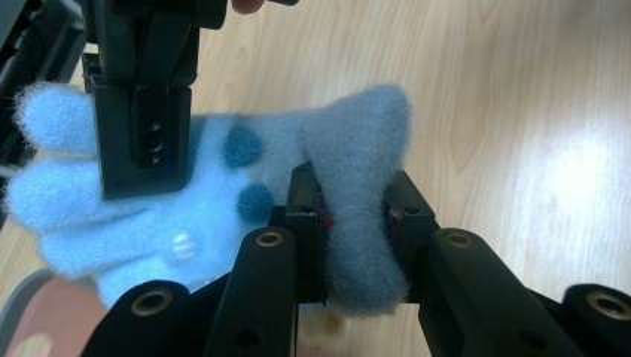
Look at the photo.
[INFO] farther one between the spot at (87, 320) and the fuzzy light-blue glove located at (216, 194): The spot at (87, 320)
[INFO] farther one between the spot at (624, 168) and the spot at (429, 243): The spot at (624, 168)
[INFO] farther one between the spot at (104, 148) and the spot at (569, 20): The spot at (569, 20)
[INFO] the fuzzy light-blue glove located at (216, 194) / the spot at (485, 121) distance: 210 millimetres
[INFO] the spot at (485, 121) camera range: 235 millimetres
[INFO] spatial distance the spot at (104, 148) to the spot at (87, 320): 243 millimetres
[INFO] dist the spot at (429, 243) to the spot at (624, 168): 210 millimetres
